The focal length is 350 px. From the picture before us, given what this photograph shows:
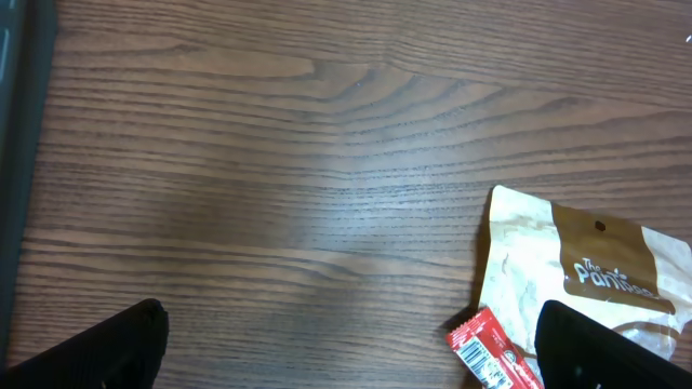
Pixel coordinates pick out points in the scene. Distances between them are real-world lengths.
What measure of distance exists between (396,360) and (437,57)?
0.20 m

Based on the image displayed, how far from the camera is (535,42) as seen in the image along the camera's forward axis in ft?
0.81

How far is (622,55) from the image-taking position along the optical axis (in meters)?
0.25

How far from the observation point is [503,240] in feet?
0.72

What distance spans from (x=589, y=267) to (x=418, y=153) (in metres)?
0.13

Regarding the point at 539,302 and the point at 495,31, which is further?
the point at 495,31

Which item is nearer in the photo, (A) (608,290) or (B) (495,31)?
(A) (608,290)

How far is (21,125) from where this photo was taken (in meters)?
0.20

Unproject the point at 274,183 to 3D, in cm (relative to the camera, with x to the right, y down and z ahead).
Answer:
(-4.6, -0.8, 22.1)

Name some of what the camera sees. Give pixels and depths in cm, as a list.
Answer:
- brown pouch (585, 275): 21.1 cm
- red wrapper (492, 351): 21.0 cm

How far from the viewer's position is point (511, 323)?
0.702 feet

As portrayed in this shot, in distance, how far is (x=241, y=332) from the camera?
0.21 metres

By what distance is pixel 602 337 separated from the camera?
0.238 feet

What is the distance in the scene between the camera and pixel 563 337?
3.05 inches

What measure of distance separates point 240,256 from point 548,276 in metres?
0.19

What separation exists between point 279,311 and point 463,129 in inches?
6.65

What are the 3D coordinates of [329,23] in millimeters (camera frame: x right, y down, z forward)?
(-12, -114, 232)
